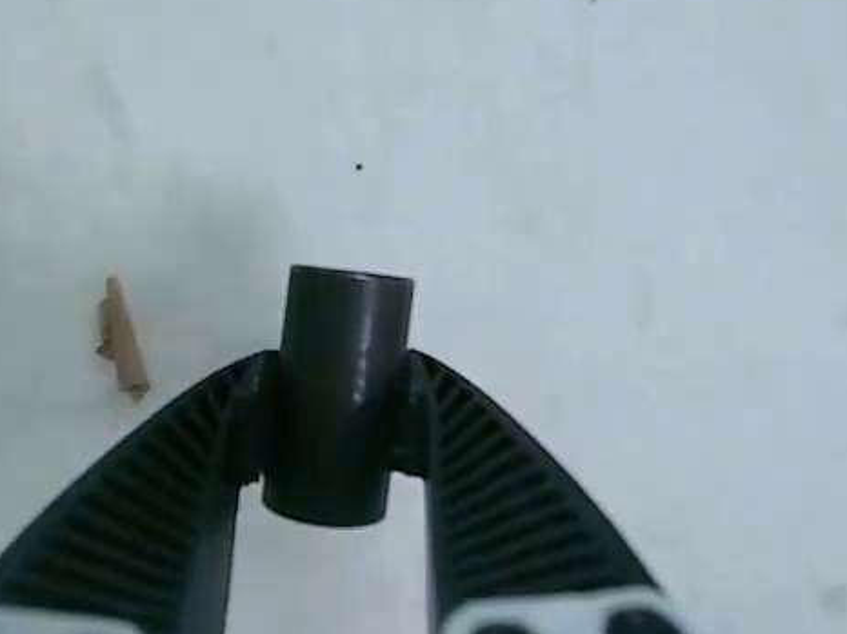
1. If a caption for this image read 'the dark sleeve at (x=346, y=346) is on the left, the small brown scrap at (x=122, y=342) is on the right', would the caption contain an error?
yes
2. Which piece, right or left, would the dark sleeve at (x=346, y=346) land in if the picture were sliced top to bottom at a point between the small brown scrap at (x=122, y=342) and the dark sleeve at (x=346, y=346)?
right
